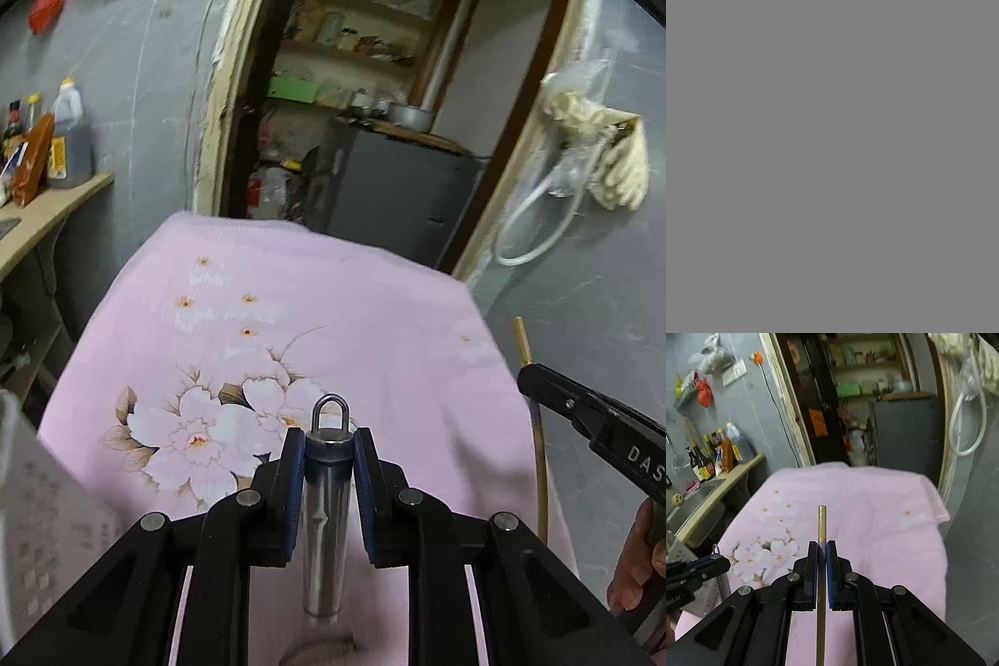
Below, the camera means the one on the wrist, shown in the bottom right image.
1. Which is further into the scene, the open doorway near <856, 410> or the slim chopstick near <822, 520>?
the open doorway
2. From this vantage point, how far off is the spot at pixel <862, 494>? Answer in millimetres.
351 mm
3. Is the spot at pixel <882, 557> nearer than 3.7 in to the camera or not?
no
